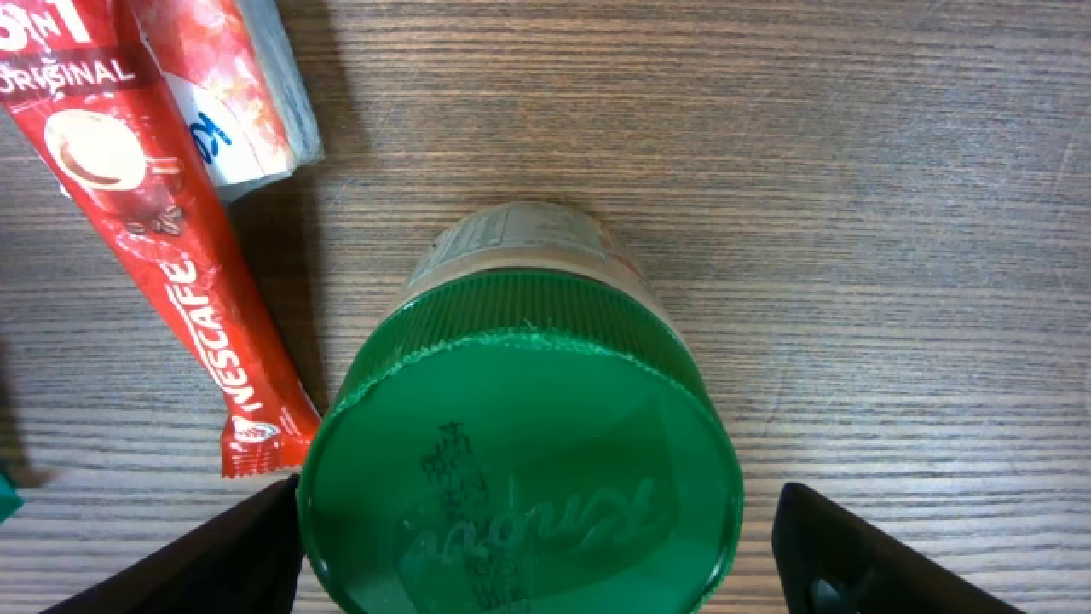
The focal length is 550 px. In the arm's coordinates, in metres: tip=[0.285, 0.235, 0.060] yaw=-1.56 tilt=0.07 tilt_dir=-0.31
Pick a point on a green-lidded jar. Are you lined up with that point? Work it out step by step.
Green-lidded jar: pixel (520, 486)
Spot straight below the gripper: (538, 508)
Offset right in the picture ~ -0.003 m
Offset up in the picture ~ 0.015 m
Picture right, in the arm's axes = (cos(yaw), sin(yaw)) = (cos(-1.56), sin(-1.56)) = (0.011, -1.000)
Picture up, in the arm's axes = (-sin(yaw), cos(yaw)) = (1.000, 0.011)
Move = offset right * picture right + offset up * picture up = -0.003 * (0.011, -1.000) + 0.015 * (1.000, 0.011) = (0.015, 0.003) m
Target = tip + move = (0.285, 0.235) + (0.015, 0.003) = (0.300, 0.238) m
Length of the move = sqrt(0.015**2 + 0.003**2) = 0.015 m
Lined up (within 0.02 m)? 0.015 < 0.02, so yes
